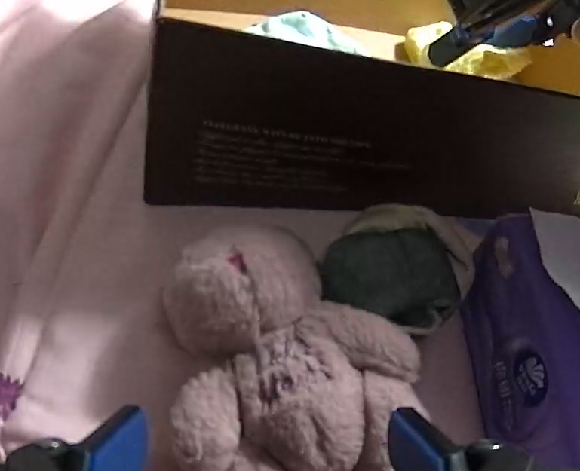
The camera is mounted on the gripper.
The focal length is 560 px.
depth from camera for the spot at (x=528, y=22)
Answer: 324 mm
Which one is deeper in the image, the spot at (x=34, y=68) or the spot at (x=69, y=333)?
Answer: The spot at (x=34, y=68)
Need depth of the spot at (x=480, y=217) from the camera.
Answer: 327 mm
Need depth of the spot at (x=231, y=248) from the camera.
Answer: 211 mm
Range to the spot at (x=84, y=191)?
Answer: 287 mm
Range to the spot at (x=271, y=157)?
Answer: 262 mm
